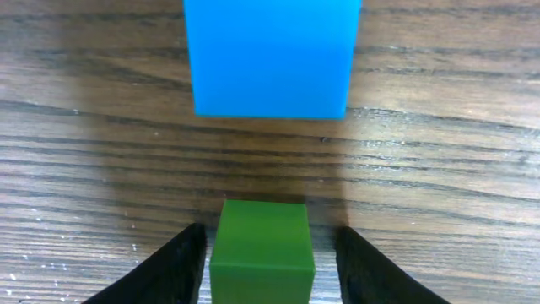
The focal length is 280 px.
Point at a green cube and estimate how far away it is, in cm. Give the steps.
Pixel: (261, 263)
Opposite edges: (213, 252), (312, 252)
Apparent size = 312 − 213 = 99 px
True size ≈ 2.6 cm
Depth = focal length × true size ÷ apparent size = 280 × 2.6 ÷ 99 = 7.4 cm
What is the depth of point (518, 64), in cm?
6.9
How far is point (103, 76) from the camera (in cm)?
7.2
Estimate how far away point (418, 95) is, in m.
0.073
